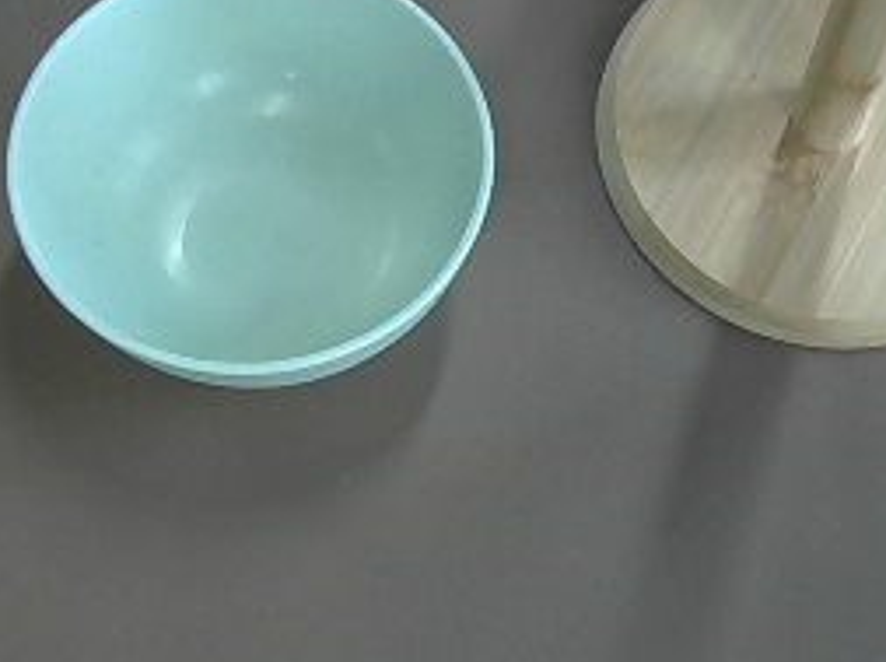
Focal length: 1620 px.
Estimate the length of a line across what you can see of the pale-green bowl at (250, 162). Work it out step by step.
Physical size ≈ 13.3 cm
Opposite edges: (8, 168), (492, 168)
Size in the image = 492 - 8 = 484 px
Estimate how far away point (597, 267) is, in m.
0.51
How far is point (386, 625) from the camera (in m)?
0.46
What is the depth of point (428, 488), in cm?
48.1
